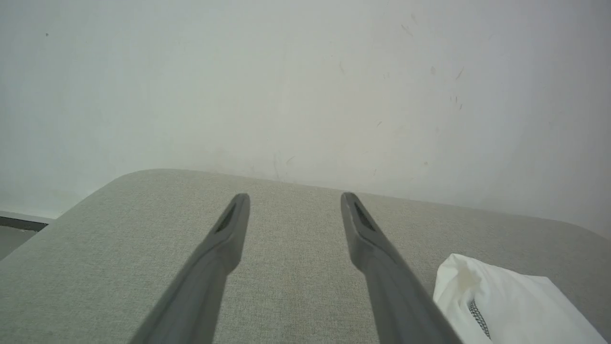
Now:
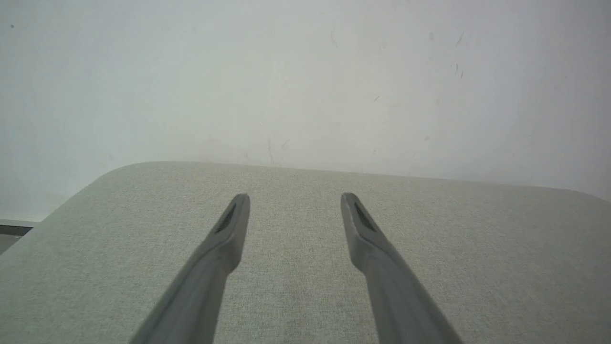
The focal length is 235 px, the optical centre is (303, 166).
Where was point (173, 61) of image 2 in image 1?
[193, 77]
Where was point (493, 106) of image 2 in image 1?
[490, 137]
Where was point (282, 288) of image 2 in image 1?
[281, 295]
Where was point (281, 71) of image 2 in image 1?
[292, 93]
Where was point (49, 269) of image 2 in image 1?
[67, 263]
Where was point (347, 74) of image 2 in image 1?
[353, 99]
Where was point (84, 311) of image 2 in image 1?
[100, 303]
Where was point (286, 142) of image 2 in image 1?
[291, 158]
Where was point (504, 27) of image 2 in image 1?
[502, 65]
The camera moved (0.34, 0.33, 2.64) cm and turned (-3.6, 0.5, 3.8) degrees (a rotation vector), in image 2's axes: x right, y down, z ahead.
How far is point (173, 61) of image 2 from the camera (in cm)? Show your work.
Same point in image 1: (193, 77)
Lens distortion: small
With the camera's turn undone = (193, 77) rotated by (3.6, -0.5, -3.8) degrees = (181, 67)
Shift in x = 181 − 173 = 8 px, too small to triangulate
Depth ≈ 48.2 cm
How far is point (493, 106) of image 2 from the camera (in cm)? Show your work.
Same point in image 1: (490, 137)
Lens distortion: too large to triangulate
Depth ≈ 55.4 cm
